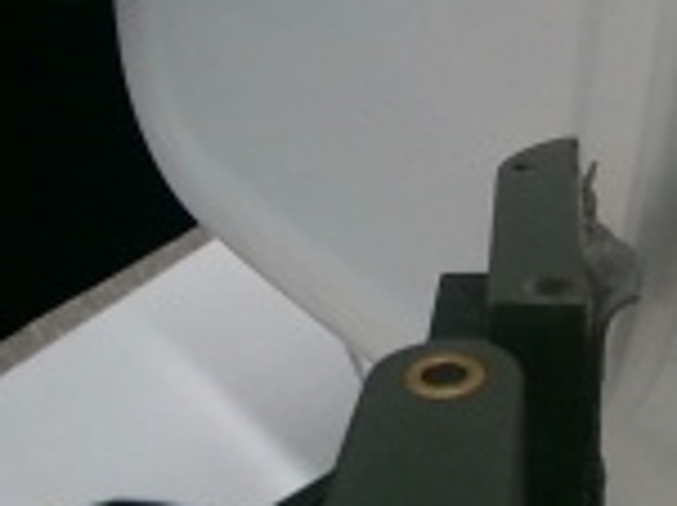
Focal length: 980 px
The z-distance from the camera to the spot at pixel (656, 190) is 0.10 m.
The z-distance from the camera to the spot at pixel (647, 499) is 0.39 m.
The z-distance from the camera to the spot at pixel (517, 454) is 0.06 m.
